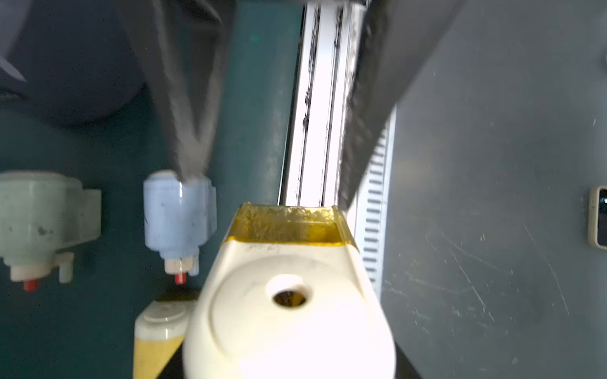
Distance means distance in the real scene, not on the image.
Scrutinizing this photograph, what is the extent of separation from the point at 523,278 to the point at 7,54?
0.538m

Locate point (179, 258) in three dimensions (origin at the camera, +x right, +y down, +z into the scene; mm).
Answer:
(-110, 56, 234)

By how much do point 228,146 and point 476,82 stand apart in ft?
1.113

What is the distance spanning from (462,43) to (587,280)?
0.340m

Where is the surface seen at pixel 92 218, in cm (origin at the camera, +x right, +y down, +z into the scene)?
(-21.7, 2.7, 26.5)

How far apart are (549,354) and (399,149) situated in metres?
0.310

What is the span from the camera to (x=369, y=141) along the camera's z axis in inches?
3.56

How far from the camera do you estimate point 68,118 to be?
258 mm

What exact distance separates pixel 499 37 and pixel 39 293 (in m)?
0.638

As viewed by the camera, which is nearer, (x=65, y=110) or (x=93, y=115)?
(x=65, y=110)

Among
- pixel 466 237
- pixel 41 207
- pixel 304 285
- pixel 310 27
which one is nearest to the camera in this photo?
pixel 304 285

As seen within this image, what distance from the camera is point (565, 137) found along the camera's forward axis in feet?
1.297

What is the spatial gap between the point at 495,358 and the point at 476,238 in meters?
0.138

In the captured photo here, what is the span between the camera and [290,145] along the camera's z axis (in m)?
0.331

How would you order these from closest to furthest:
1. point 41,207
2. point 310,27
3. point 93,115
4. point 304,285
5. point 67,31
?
point 304,285 → point 67,31 → point 41,207 → point 93,115 → point 310,27

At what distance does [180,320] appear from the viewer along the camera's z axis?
23.1cm

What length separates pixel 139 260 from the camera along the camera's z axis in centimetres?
29.3

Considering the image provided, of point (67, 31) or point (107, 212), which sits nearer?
point (67, 31)

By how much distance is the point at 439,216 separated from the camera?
14.08 inches

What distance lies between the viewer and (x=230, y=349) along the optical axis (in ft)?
0.179

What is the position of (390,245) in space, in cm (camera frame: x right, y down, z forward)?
(10.5, 6.2, 34.5)

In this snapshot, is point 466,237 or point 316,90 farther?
point 466,237

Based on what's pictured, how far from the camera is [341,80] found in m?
0.343
